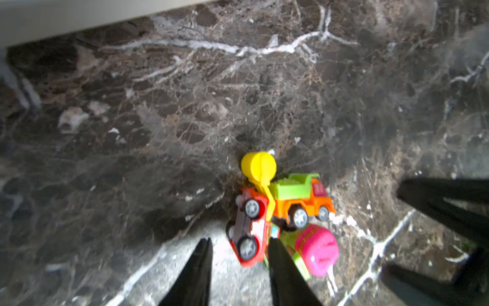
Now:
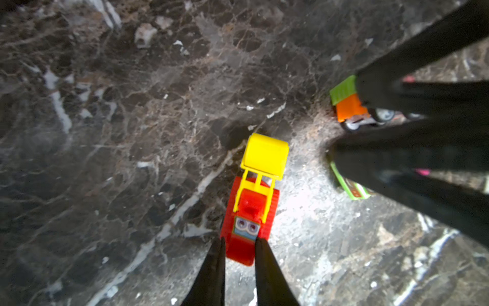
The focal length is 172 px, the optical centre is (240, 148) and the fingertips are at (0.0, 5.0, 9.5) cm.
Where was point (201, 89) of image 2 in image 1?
[137, 179]
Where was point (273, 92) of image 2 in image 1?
[213, 183]
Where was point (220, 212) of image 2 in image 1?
out of view
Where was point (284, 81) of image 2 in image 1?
[224, 172]
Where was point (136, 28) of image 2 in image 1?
[62, 111]
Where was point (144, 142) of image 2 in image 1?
[59, 241]
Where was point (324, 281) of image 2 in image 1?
out of view
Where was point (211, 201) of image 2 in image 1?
[138, 299]
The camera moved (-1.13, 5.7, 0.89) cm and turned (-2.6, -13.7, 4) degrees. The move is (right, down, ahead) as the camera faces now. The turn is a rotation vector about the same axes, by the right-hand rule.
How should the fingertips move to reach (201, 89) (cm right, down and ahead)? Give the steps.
In image 1: (137, 179)
Lens distortion: small
Without the rotation = (137, 179) rotated by (2.6, 13.7, -4) degrees = (189, 173)
Disparity in y = 173 − 89 = 84 px
Pixels from centre = 173 − 148 = 25 px
Depth = (focal length × move down − pixels from centre × move ahead) / disparity = (172 × 5.7 − 25 × 0.89) / 84 = (980.4 − 22.25) / 84 = 958.15 / 84 = 11.4 cm
Right of the camera ≈ -2.6 cm
Down from the camera ≈ -3.7 cm
From the fingertips = (right, down, depth) − fingertips = (-2.6, -3.7, 11.4) − (0.0, 5.0, 9.5) = (-2.6, -8.7, 1.9) cm
Would closing now pinch that exact spot? no
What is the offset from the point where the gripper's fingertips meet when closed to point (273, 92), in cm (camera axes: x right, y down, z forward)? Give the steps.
In image 1: (213, 183)
Lens distortion: small, but non-square pixels can throw off triangulation
Depth by eye ≈ 12.5 cm
Right of the camera ≈ 2.4 cm
Down from the camera ≈ -3.8 cm
From the fingertips = (right, down, depth) − fingertips = (2.4, -3.8, 12.5) − (0.0, 5.0, 9.5) = (2.4, -8.8, 3.0) cm
Would closing now pinch that exact spot? no
